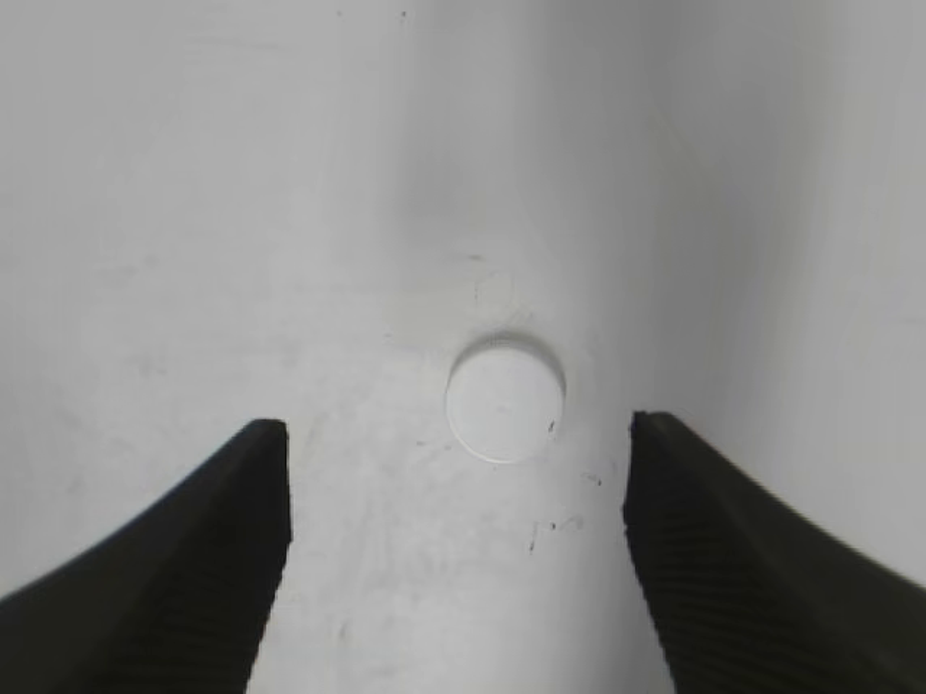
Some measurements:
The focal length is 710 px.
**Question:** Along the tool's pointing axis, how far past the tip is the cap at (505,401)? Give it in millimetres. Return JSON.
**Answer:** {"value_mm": 93}

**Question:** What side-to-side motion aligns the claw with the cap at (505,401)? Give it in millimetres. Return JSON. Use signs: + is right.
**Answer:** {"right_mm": 16}

